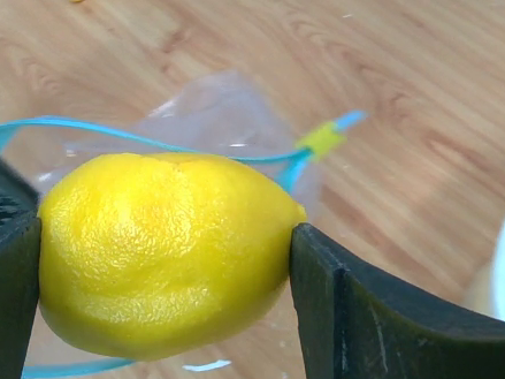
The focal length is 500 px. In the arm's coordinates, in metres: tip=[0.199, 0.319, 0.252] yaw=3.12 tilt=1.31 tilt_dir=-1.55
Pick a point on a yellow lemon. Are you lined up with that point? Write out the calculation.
Yellow lemon: at (168, 225)
Spot straight below the gripper: (166, 229)
Error right in the picture: about 0.005 m
Error up in the picture: about -0.007 m
Picture right, in the arm's axes = (cos(yaw), sin(yaw)) = (cos(3.12), sin(3.12)) = (-1.000, 0.022)
Picture up, in the arm's axes = (-sin(yaw), cos(yaw)) = (-0.022, -1.000)
Move = error right * picture right + error up * picture up = 0.005 * (-1.000, 0.022) + (-0.007) * (-0.022, -1.000) = (-0.005, 0.007) m
Target = tip + move = (0.199, 0.319) + (-0.005, 0.007) = (0.194, 0.326) m
Length of the move = sqrt((-0.005)^2 + 0.007^2) = 0.009 m
Lined up (within 0.02 m)? 0.009 < 0.02, so yes
